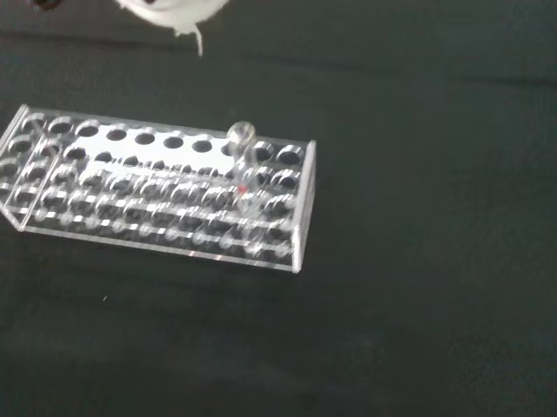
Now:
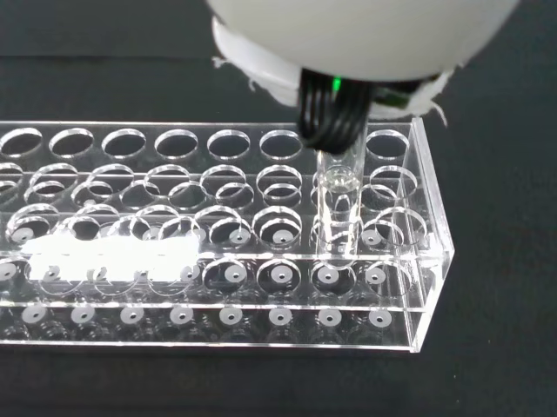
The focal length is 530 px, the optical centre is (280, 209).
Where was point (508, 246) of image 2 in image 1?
[372, 214]
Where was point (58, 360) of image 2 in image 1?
[101, 253]
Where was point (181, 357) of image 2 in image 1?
[166, 259]
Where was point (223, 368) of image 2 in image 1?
[188, 267]
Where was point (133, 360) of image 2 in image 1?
[141, 257]
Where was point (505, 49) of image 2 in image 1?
[432, 62]
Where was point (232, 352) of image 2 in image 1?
[195, 259]
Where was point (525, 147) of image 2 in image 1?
[412, 146]
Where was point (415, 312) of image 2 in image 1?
[292, 250]
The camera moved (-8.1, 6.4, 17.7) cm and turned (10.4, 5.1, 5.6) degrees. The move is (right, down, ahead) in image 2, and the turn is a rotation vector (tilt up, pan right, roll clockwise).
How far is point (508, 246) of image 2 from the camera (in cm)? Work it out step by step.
Same point in image 1: (372, 214)
Lens distortion: small
Corrected for the turn = (372, 214) rotated by (-10.4, -5.1, -5.6) degrees = (330, 304)
Shift in x = 330 - 508 = -178 px
Pixels from centre = 330 - 280 = 50 px
Depth = (focal length * move right - pixels from centre * move ahead) / shift = (530 * (-8.1) - 50 * 17.7) / (-178) = (-4293 - 885) / (-178) = -5178 / (-178) = 29.1 cm
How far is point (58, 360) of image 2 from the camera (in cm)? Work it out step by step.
Same point in image 1: (101, 253)
Lens distortion: small
Corrected for the turn = (101, 253) rotated by (-10.4, -5.1, -5.6) degrees = (49, 377)
Shift in y = 377 - 360 = 17 px
Pixels from centre = 377 - 209 = 168 px
Depth = (focal length * move down - pixels from centre * move ahead) / shift = (530 * 6.4 - 168 * 17.7) / 17 = (3392 - 2973.6) / 17 = 418.4 / 17 = 24.6 cm
